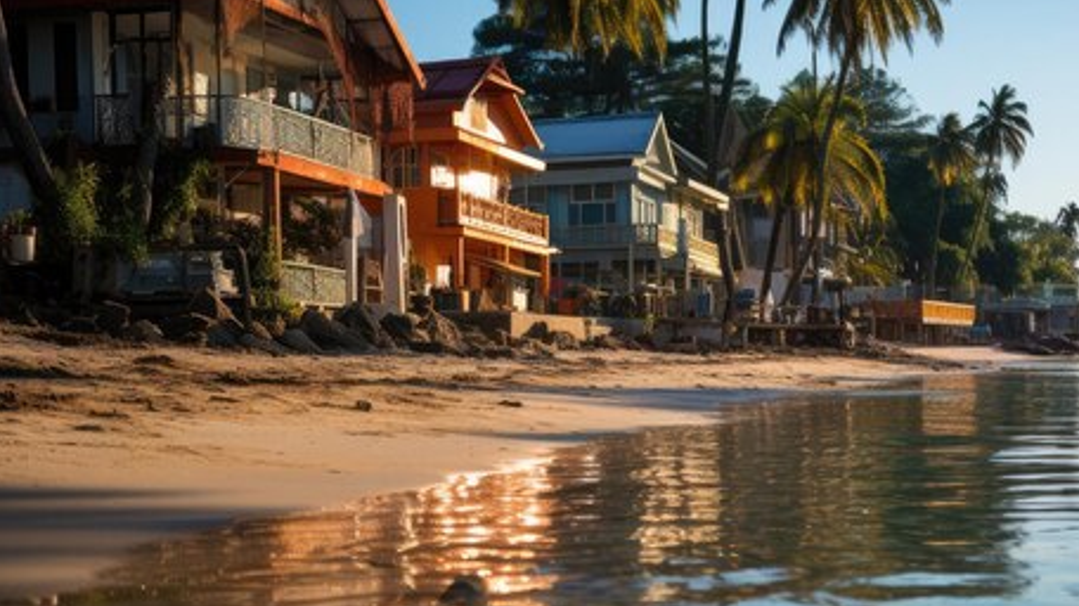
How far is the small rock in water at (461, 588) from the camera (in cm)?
445.3
